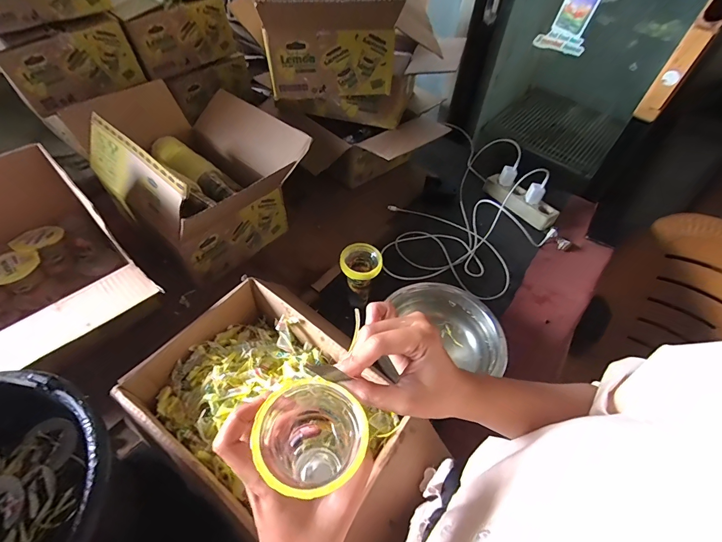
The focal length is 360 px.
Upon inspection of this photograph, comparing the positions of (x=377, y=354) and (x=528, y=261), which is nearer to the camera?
(x=377, y=354)

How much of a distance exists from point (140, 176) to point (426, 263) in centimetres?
59.6

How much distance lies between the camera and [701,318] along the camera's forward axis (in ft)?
3.348

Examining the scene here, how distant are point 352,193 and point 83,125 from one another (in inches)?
22.73

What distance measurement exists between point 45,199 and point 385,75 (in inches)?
26.48

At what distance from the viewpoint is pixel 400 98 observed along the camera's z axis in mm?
798

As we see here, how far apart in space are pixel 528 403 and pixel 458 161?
2.898 feet

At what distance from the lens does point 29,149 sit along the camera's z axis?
59.6 centimetres

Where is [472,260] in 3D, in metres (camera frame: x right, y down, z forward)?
(0.250, -0.024, 0.809)

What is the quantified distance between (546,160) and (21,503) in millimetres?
1441

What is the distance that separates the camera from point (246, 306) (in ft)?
1.970

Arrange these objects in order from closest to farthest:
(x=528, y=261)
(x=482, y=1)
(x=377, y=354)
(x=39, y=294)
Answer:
(x=377, y=354) → (x=39, y=294) → (x=528, y=261) → (x=482, y=1)

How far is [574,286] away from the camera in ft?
2.676

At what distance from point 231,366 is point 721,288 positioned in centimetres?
127.7

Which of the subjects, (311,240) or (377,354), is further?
(311,240)

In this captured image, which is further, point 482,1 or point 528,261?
point 482,1

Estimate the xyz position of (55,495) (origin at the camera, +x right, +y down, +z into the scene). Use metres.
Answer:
(-0.329, 0.242, 0.387)

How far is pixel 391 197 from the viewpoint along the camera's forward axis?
0.961 metres

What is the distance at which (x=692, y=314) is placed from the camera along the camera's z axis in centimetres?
102.4

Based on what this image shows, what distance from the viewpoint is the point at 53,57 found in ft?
2.438

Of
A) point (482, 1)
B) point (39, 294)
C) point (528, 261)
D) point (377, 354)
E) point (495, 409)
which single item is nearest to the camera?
point (377, 354)

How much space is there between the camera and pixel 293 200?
830mm

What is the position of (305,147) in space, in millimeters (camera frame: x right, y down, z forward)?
(-114, -255, 741)
